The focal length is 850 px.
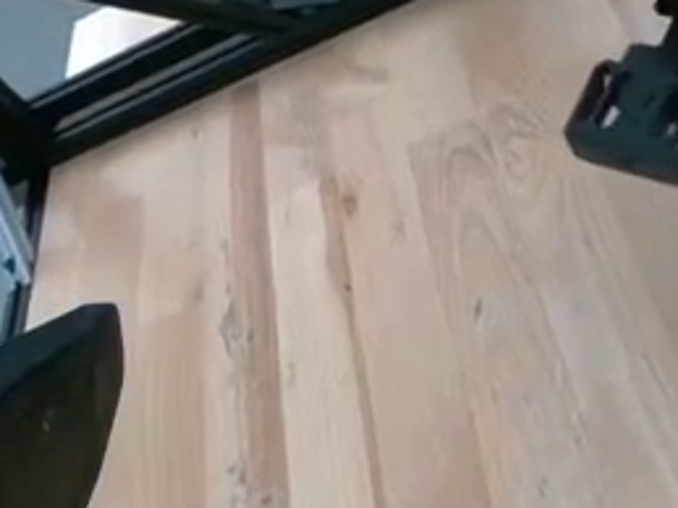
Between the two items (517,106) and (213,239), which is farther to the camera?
(213,239)

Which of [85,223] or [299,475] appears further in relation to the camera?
[85,223]

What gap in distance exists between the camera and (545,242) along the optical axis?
0.418m

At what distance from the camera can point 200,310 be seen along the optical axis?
0.498 meters

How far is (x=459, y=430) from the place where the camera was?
386mm

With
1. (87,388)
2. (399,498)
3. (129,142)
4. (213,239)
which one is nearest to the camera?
(87,388)

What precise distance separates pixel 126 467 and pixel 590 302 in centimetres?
25.6

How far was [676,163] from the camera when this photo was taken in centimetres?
27.8

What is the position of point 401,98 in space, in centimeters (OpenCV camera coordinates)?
(3.9, -9.7, 52.1)

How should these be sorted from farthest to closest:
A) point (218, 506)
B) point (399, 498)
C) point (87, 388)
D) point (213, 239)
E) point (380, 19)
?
point (380, 19)
point (213, 239)
point (218, 506)
point (399, 498)
point (87, 388)

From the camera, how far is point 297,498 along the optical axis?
0.404m

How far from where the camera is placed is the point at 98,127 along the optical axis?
630mm

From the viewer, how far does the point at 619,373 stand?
0.366m

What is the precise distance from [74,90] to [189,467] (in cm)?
34.0

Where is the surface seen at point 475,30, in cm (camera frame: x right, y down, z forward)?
(8.6, -14.2, 52.5)

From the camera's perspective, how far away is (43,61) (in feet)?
7.979

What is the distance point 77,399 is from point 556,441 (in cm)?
30.1

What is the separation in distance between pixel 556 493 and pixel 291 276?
19.3 cm

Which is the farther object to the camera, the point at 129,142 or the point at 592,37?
the point at 129,142

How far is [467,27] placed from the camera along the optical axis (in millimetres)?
529

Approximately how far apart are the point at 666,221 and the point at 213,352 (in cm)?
24.8

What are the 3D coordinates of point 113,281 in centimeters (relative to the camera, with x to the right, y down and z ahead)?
(-14.5, 1.7, 54.8)

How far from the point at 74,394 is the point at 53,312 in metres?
0.490
